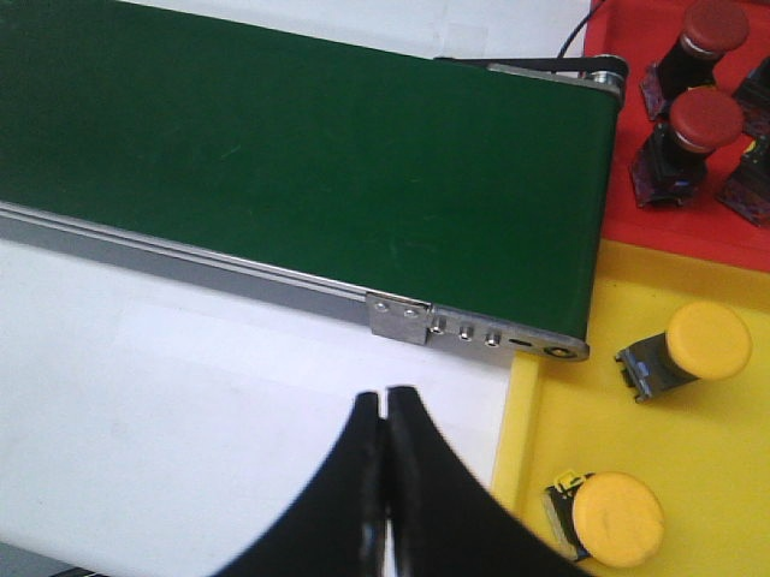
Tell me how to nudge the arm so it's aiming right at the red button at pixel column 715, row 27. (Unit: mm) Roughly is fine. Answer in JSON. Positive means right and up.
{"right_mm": 189, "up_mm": 84}
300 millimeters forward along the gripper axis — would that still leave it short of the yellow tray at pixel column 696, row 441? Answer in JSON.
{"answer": false}
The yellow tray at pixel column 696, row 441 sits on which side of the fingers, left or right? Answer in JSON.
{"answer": "right"}
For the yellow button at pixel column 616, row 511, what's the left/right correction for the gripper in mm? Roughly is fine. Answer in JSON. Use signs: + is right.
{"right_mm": 96}
